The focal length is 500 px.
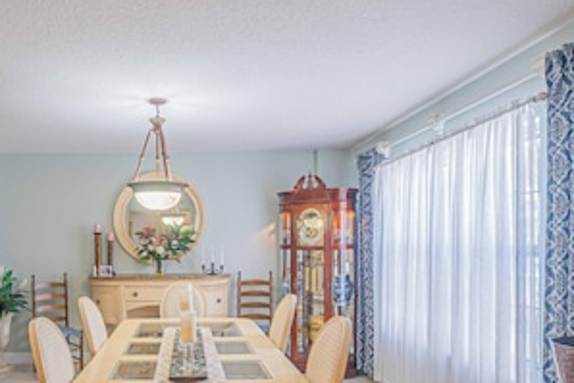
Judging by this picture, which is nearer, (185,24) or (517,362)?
(185,24)

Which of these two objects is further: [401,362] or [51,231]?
[51,231]

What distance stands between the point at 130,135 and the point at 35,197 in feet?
5.47

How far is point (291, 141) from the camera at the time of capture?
5.40 m

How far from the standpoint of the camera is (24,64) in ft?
9.00

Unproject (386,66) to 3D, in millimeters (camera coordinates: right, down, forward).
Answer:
(541, -724, 3294)

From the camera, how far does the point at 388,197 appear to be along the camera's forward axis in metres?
4.86

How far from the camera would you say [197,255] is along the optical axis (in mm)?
5671

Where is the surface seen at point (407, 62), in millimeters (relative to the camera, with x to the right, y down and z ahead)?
(651, -731, 3261)

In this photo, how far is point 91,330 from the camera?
286 centimetres

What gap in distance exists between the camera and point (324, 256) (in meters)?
5.15

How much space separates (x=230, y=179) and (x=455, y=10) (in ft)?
11.8

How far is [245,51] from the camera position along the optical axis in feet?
9.30

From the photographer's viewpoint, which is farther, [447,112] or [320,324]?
[320,324]

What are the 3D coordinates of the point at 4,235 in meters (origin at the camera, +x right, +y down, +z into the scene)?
(-3.26, 0.50, 5.26)

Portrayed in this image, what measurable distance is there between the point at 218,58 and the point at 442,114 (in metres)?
1.84

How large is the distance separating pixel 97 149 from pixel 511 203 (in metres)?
3.94

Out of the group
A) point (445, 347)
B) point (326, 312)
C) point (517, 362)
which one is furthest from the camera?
point (326, 312)

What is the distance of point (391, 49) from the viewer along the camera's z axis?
3.01 meters

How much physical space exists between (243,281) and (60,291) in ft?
6.89

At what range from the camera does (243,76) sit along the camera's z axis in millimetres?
3241

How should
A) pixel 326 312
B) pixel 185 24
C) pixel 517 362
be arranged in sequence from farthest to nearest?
pixel 326 312 > pixel 517 362 > pixel 185 24

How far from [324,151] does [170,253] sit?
211 cm
